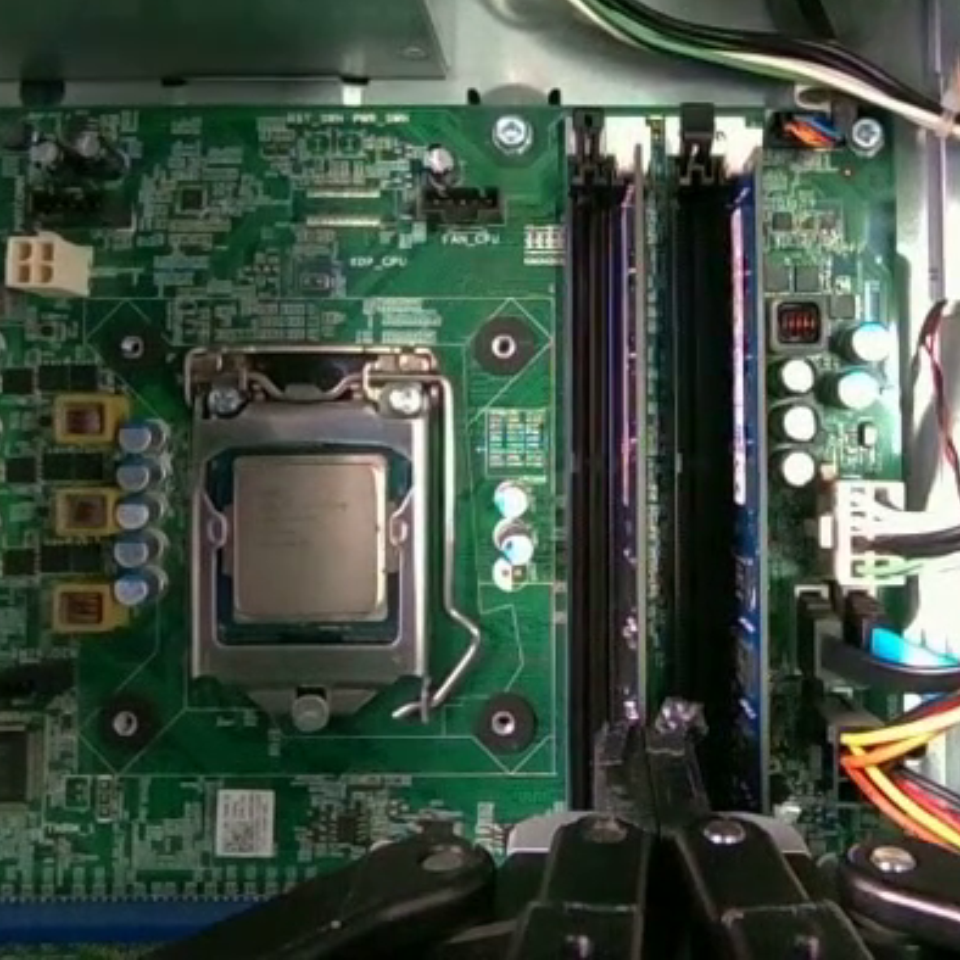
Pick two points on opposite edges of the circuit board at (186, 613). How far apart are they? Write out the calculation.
True size: about 15.7 cm
Edge pixels: (186, 113), (186, 897)
Size in pixels = 897 - 113 = 784 px
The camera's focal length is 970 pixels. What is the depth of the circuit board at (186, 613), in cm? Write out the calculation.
Distance = focal length * true size / size in pixels = 970 * 15.7 / 784 = 19.4 cm
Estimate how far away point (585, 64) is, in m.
0.208
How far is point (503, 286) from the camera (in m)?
0.196
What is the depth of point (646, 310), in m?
0.193
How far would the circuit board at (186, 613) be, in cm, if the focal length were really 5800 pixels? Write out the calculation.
Distance = focal length * true size / size in pixels = 5800 * 15.7 / 784 = 116.1 cm
